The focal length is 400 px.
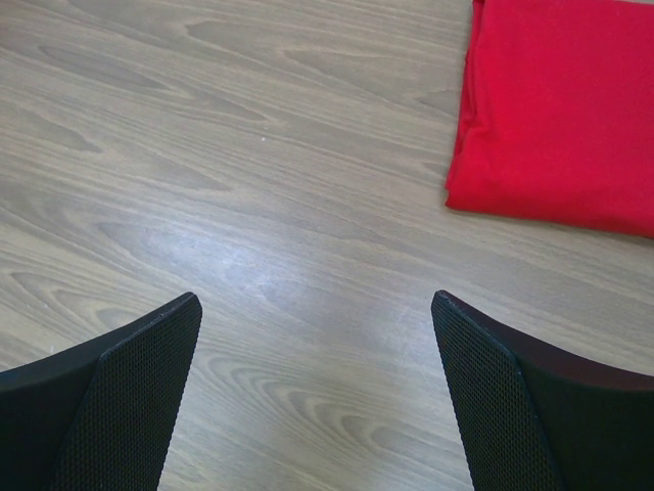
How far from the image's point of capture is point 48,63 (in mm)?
401

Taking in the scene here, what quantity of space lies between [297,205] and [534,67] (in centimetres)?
22.1

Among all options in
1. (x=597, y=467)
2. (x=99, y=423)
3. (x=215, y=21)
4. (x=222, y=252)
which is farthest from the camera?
(x=215, y=21)

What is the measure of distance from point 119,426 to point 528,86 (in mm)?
348

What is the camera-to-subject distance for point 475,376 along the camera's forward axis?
0.344ft

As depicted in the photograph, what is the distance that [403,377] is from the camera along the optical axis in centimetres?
29.1

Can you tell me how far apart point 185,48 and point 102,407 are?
15.42 inches

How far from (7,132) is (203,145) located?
200mm

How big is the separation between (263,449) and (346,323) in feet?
0.355

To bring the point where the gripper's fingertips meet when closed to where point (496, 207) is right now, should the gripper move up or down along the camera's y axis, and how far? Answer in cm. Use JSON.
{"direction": "up", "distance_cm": 5.0}

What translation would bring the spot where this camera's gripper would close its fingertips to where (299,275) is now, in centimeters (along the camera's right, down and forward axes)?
(-1.8, 0.2, 16.9)

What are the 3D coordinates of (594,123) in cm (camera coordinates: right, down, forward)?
(20.0, -9.4, 30.0)

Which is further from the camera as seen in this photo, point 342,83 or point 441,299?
point 342,83

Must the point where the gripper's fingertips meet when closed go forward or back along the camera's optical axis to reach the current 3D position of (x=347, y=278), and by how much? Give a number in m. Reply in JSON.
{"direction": "forward", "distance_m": 0.165}

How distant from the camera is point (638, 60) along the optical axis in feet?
1.031

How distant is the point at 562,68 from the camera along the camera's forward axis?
0.317m

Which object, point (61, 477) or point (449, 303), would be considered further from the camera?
point (449, 303)

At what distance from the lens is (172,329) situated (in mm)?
123

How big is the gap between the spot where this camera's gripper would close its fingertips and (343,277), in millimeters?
167

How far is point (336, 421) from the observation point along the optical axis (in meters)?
0.287

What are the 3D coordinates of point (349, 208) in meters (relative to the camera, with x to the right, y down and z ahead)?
(0.017, -0.032, 0.330)

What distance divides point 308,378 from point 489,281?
155 millimetres

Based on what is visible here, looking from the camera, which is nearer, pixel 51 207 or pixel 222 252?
pixel 222 252

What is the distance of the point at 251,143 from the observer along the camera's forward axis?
0.355 m

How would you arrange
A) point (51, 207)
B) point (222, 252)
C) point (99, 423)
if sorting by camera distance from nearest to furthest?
point (99, 423), point (222, 252), point (51, 207)

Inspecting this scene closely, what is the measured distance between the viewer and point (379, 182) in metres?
0.333

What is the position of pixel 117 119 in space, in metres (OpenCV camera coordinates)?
(-0.201, -0.121, 0.375)
